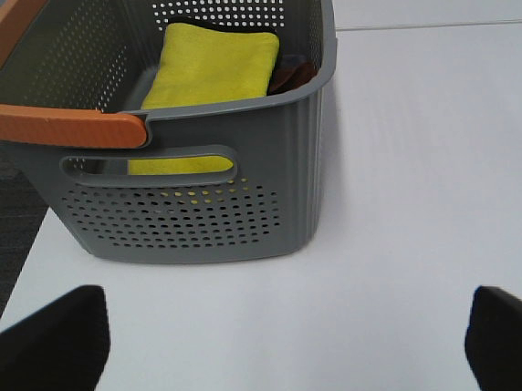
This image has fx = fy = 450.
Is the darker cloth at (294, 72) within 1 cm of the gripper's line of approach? no
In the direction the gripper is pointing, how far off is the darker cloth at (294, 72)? 44 cm
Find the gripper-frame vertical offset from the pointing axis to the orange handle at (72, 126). 2 cm up
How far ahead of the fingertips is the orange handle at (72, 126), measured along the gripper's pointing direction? 15 cm
